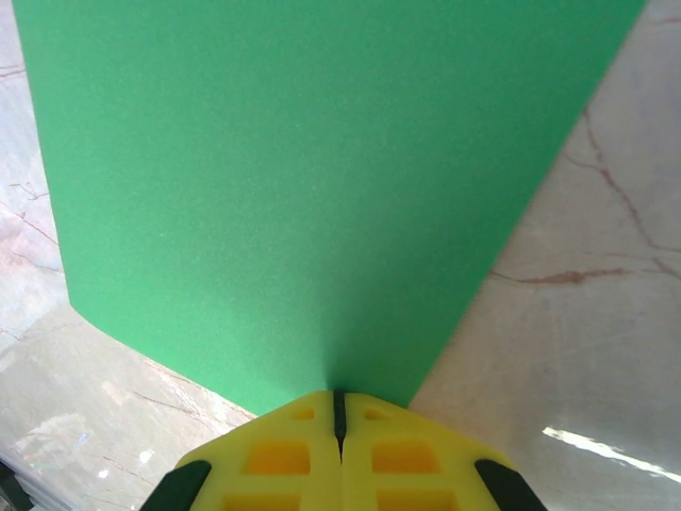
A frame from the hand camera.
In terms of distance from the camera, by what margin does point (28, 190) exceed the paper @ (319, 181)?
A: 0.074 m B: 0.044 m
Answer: B: 0.044 m
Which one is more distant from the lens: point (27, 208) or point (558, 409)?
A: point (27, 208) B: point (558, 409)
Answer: A: point (27, 208)
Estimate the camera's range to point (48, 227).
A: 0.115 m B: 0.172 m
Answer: A: 0.115 m
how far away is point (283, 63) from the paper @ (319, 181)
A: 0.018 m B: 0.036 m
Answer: A: 0.018 m
